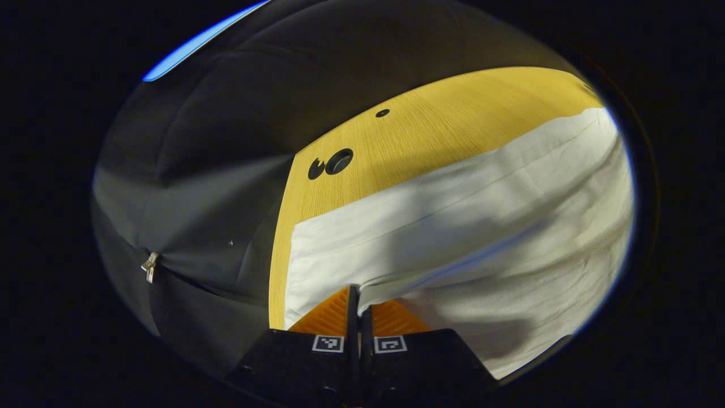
Taking depth into account, what's the distance between the yellow wooden table seen at (430, 130) and the white cotton trousers seen at (481, 226)? Answer: About 0.154 m.
Give me the depth of the yellow wooden table seen at (430, 130). Answer: About 0.200 m.
Range to the white cotton trousers seen at (481, 226)? Answer: About 0.113 m.
How far does the camera sit from the point at (267, 107)? Answer: About 0.246 m.
Checking: how far is the point at (363, 172) from my camera right now? Answer: About 0.230 m.
Estimate the camera's range to the point at (464, 122). Answer: About 0.176 m.
Please determine how far apart the point at (464, 122) and the point at (252, 171) are. Answer: About 0.432 m.
